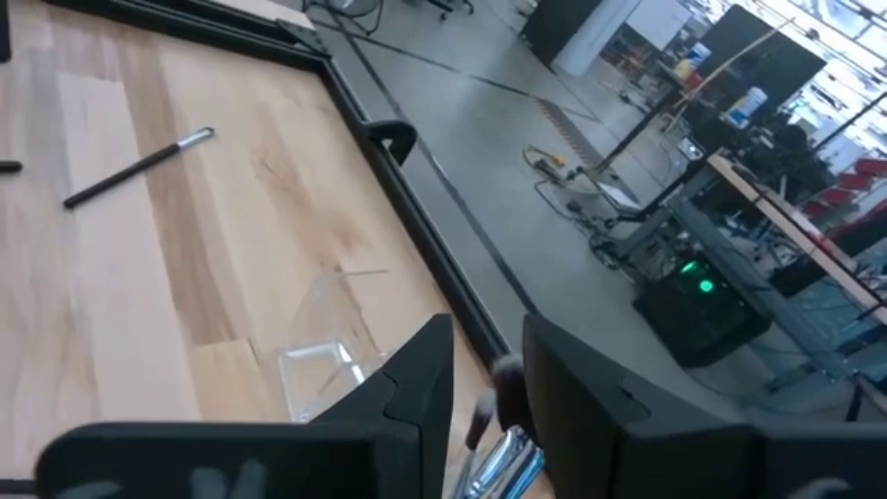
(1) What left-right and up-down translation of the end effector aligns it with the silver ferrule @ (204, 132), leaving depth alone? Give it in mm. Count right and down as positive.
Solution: (-225, -15)
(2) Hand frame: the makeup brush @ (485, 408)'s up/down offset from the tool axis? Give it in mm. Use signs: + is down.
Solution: +90
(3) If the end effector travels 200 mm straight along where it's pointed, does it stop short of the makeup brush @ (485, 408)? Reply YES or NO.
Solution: NO.
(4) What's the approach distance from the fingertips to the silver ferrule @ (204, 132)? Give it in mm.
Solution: 313
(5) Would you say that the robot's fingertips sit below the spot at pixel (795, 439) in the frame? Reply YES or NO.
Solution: NO.
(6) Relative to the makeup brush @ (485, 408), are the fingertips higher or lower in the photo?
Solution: Higher.
